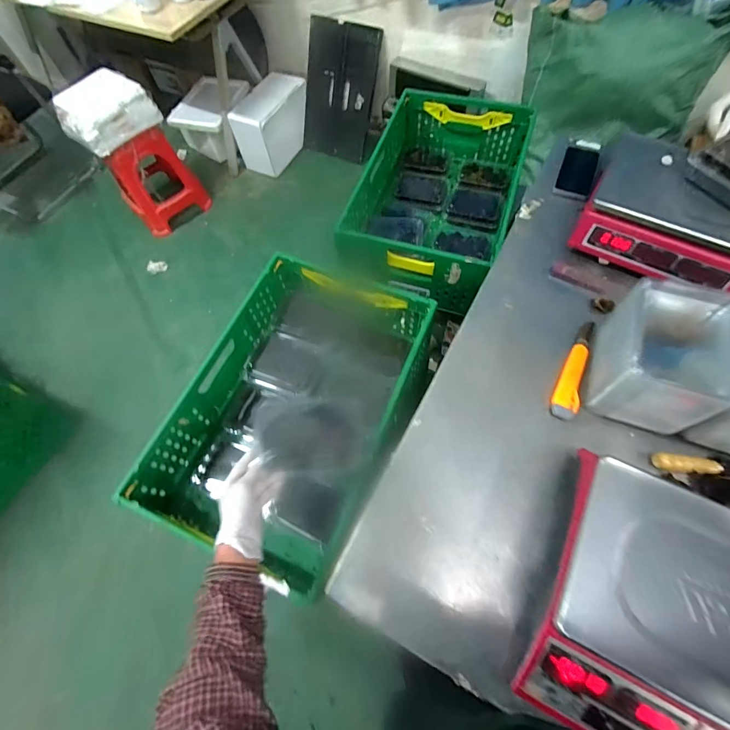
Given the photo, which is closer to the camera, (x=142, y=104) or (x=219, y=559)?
(x=219, y=559)

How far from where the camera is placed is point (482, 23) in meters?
1.743

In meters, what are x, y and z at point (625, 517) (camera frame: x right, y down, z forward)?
(0.314, 0.184, 0.446)

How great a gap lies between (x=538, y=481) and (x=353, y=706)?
3.611ft

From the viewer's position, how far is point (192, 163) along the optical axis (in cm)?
212.0

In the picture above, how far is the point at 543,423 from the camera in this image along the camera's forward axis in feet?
2.007

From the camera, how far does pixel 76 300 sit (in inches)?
66.05

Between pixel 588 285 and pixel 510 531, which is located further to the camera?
pixel 588 285

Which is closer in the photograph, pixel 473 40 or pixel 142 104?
pixel 142 104

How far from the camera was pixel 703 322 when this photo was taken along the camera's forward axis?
55.4cm

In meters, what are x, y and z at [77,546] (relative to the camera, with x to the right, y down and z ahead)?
(-1.019, 0.644, 1.311)

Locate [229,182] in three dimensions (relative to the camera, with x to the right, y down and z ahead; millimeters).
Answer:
(-773, -1037, 2099)

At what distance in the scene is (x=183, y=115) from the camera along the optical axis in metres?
2.109

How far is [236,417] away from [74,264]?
155.8 cm

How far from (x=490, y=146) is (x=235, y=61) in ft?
5.282

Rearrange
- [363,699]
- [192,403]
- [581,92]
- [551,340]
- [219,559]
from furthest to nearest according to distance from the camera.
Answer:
[581,92] → [363,699] → [192,403] → [551,340] → [219,559]

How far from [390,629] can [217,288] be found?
160.6cm

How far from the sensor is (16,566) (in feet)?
4.093

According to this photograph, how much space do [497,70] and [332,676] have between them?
2.669m

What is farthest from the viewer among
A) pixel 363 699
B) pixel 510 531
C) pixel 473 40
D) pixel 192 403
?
pixel 473 40

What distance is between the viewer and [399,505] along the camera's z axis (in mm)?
572

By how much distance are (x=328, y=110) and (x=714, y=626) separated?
2.549m

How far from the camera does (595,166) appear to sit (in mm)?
907
